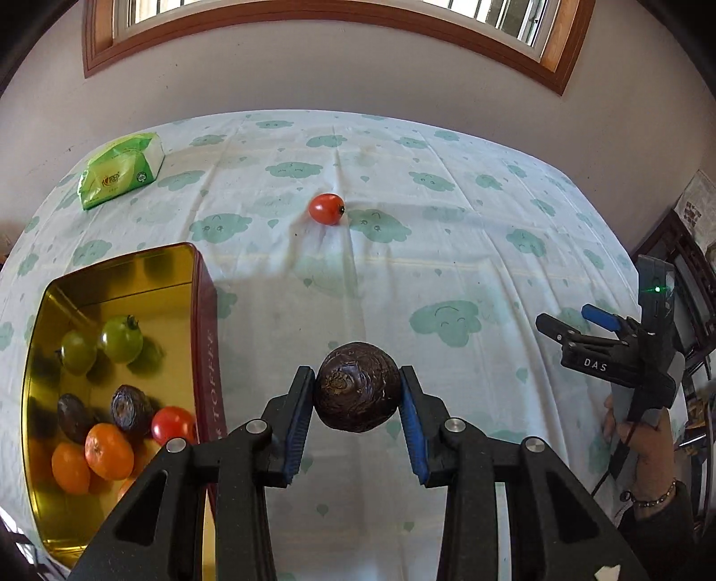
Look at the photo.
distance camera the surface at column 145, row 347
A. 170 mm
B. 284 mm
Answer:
A.
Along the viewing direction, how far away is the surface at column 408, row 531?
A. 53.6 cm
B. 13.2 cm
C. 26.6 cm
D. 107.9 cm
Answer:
B.
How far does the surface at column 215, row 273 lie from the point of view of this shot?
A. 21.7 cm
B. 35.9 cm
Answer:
A.
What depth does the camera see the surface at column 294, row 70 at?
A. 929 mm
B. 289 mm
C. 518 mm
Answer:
C.
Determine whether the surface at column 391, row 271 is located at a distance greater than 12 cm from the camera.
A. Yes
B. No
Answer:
A.
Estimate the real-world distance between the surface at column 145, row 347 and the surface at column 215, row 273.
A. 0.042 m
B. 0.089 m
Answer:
B.
